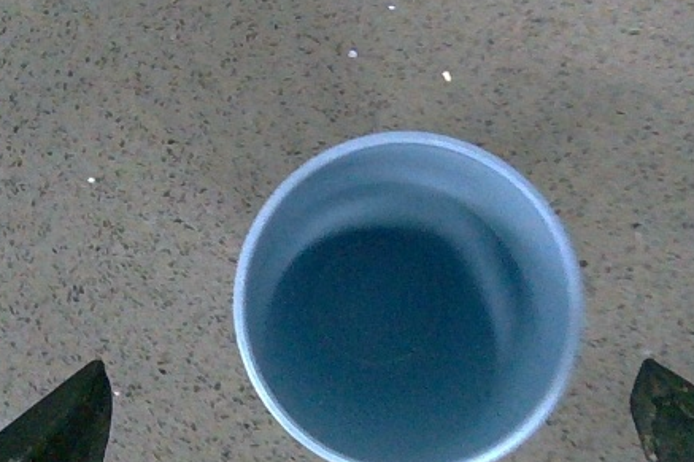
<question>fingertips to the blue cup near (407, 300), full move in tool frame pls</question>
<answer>Right: 1.2 inches, down: 2.7 inches and forward: 4.9 inches.</answer>
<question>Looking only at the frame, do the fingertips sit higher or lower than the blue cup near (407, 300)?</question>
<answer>Lower.</answer>
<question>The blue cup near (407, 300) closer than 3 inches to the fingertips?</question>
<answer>No.</answer>
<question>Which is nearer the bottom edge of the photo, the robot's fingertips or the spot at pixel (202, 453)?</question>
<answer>The spot at pixel (202, 453).</answer>
